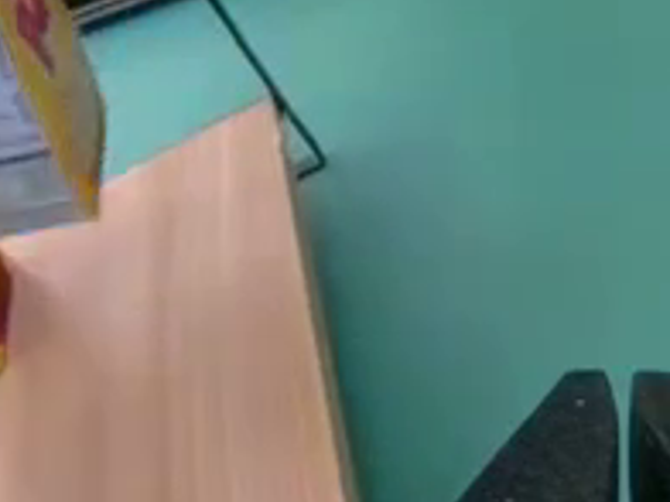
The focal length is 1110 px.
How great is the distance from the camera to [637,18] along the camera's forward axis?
499mm

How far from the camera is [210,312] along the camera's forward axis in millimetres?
441

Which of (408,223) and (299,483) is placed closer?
(299,483)

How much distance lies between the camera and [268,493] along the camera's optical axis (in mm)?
366

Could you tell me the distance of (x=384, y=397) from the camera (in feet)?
1.395

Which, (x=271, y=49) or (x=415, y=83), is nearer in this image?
(x=415, y=83)

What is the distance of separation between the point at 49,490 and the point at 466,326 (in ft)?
0.529

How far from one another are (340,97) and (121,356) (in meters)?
0.189

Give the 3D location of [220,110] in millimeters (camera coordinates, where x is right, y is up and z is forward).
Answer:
(-59, 76, 614)

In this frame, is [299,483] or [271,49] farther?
[271,49]

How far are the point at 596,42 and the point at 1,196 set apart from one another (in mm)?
264

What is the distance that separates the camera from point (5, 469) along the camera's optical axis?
1.432 feet

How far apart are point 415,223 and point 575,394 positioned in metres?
0.383

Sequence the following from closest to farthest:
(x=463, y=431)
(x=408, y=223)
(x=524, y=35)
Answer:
(x=463, y=431) → (x=408, y=223) → (x=524, y=35)

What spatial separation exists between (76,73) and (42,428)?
0.134 metres

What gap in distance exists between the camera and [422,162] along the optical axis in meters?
0.505

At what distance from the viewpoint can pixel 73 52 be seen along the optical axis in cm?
42.2

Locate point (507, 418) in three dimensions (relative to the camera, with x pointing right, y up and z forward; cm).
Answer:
(6.2, -5.9, 38.9)

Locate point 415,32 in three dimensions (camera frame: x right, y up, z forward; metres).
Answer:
(0.043, 0.114, 0.575)

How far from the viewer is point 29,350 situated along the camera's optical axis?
479 mm

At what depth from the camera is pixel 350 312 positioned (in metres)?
0.464

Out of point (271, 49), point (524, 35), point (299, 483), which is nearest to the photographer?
point (299, 483)

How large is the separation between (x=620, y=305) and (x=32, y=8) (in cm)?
22.8
